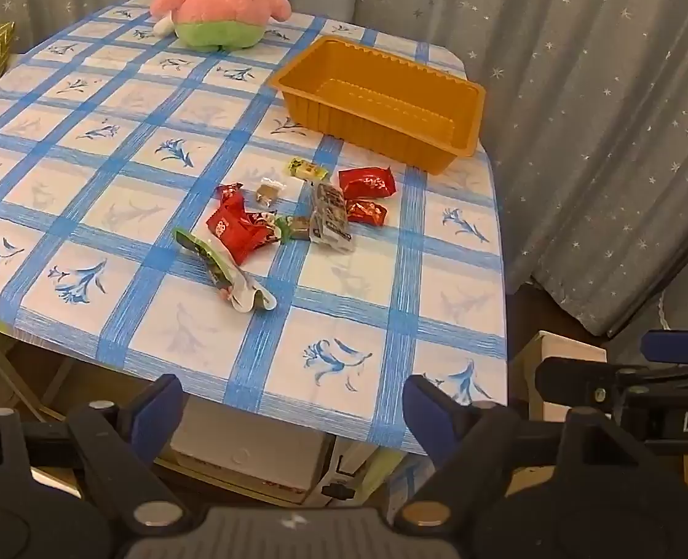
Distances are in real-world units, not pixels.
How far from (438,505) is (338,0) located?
1.055 metres

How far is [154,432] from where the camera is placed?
10.1 cm

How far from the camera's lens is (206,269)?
41.3 cm

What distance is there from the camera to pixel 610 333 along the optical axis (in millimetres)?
1474

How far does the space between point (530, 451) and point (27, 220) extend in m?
0.503

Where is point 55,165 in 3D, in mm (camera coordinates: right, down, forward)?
(-347, -140, 465)

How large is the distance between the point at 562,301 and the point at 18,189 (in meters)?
1.622

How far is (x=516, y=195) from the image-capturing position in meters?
1.291

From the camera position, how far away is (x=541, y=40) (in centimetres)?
94.1

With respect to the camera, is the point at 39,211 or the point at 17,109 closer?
the point at 39,211

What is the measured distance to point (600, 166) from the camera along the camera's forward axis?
1124 millimetres

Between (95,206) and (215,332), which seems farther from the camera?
(95,206)

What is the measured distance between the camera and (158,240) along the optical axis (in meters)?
0.428

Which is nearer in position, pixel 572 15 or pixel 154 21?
pixel 154 21

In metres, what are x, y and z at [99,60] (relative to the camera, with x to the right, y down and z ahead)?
(-0.411, -0.378, 0.641)

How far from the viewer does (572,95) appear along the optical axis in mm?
1018

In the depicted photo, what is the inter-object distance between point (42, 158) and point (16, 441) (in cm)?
54.1

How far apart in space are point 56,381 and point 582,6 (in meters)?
1.502

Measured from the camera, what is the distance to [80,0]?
0.944 meters

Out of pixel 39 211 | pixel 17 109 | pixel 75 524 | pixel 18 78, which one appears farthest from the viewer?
pixel 18 78

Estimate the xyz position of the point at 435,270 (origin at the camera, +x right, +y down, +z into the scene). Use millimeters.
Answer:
(96, -9, 476)

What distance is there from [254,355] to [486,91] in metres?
1.013

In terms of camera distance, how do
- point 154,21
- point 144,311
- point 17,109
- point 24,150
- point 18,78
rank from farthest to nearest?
point 154,21 → point 18,78 → point 17,109 → point 24,150 → point 144,311
